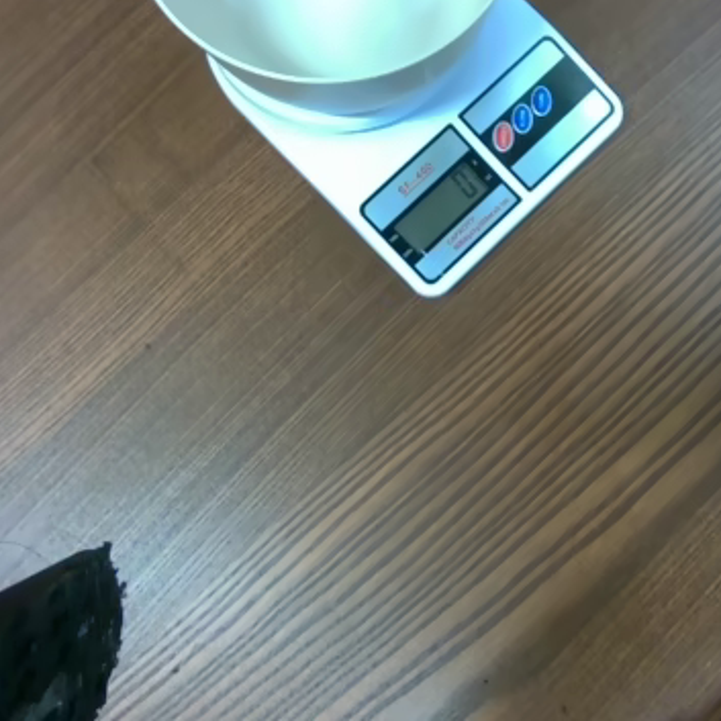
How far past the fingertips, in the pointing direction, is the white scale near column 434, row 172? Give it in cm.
28cm
